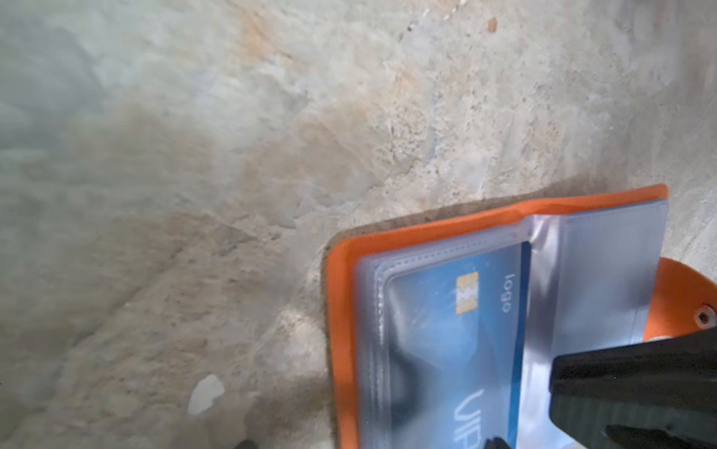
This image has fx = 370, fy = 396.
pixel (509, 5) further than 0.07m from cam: Yes.
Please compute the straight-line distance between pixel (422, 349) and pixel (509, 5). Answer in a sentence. Pixel (422, 349) and pixel (509, 5) sit about 0.096m from each other.
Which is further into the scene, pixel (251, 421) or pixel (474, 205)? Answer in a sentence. Measured from the camera, the farther of pixel (251, 421) and pixel (474, 205) is pixel (474, 205).
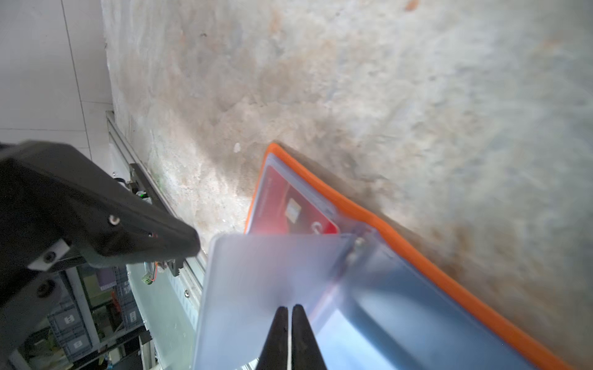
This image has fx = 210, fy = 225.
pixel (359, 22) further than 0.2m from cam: No.
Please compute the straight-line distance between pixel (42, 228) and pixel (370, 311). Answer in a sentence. Pixel (42, 228) and pixel (370, 311) sit about 0.161m from each other.
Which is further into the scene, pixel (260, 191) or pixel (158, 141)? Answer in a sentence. Measured from the camera, the farther of pixel (260, 191) and pixel (158, 141) is pixel (158, 141).
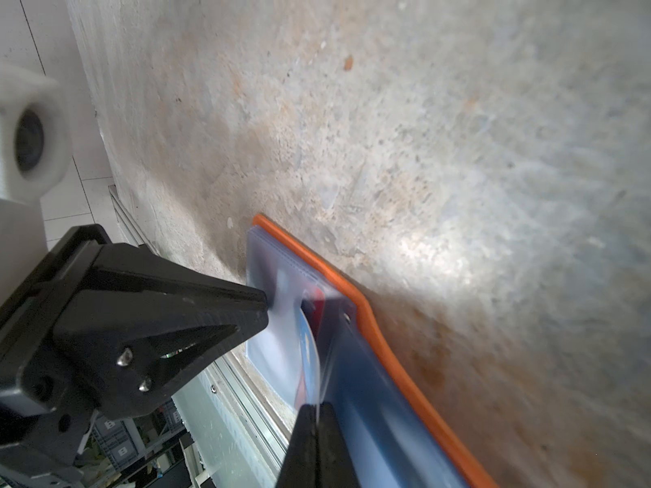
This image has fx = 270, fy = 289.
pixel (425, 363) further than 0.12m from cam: No.
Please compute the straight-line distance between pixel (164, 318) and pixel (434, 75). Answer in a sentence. Pixel (164, 318) and pixel (434, 75) sit about 0.120m from each other.
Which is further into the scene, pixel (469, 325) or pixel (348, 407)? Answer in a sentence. Measured from the camera, the farther of pixel (469, 325) and pixel (348, 407) is pixel (348, 407).
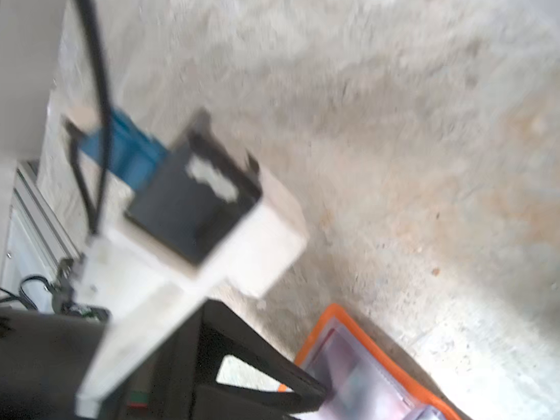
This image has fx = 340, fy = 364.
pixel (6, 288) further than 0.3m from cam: Yes.
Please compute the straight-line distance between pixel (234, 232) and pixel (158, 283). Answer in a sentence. Pixel (234, 232) and pixel (158, 283) sit about 0.029m from each other.
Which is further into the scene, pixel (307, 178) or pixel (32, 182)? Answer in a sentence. Measured from the camera, the farther of pixel (307, 178) and pixel (32, 182) is pixel (32, 182).
